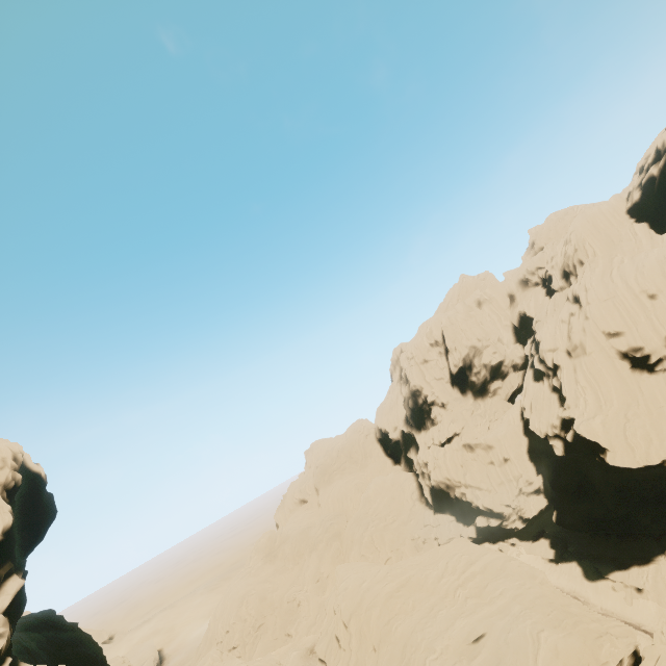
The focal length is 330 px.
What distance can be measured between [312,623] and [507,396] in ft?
183

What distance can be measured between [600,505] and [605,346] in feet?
69.9

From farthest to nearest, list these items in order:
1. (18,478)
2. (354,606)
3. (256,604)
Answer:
(256,604), (354,606), (18,478)

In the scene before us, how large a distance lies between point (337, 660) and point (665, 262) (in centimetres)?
6072

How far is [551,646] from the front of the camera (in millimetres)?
30359

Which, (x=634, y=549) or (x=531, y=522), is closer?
(x=634, y=549)

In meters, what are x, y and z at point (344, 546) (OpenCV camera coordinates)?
(2.45, 43.87, 68.31)

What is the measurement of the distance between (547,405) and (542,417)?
204 cm

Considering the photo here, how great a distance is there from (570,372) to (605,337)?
616cm

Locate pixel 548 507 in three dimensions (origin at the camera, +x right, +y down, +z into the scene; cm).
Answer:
(3374, 2724, 5203)

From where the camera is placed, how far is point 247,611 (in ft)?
205

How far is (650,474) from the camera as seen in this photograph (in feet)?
131

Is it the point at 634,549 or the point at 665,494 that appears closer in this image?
the point at 665,494

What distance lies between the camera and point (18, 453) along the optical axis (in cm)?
2917

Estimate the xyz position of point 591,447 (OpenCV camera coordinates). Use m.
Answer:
(31.09, 13.82, 40.03)

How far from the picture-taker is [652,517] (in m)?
40.6

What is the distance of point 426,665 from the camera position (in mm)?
30750

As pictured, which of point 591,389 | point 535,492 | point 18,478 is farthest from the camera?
point 535,492

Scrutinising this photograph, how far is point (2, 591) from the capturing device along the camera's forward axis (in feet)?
71.3

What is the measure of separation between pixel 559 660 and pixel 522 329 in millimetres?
51734

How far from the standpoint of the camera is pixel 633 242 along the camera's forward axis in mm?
47344

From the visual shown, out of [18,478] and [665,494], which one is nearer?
[18,478]

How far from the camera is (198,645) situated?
235 ft
